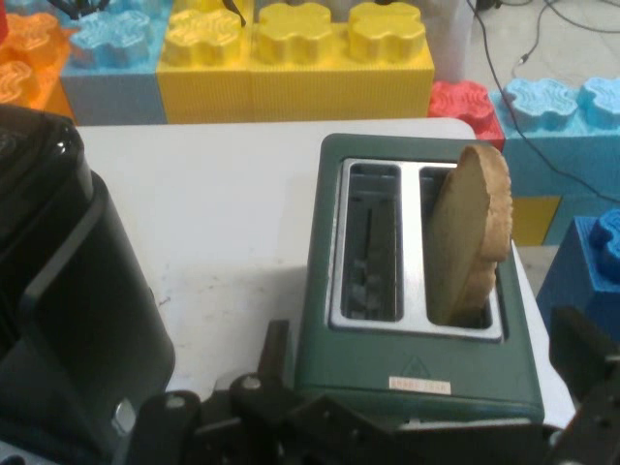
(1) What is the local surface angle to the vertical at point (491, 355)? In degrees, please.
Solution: 88°
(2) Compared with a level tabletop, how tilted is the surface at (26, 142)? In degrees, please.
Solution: 9°
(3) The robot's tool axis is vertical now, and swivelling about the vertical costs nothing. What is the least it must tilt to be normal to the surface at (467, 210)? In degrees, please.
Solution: 81°
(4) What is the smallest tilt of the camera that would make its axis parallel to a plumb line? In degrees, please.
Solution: 43°
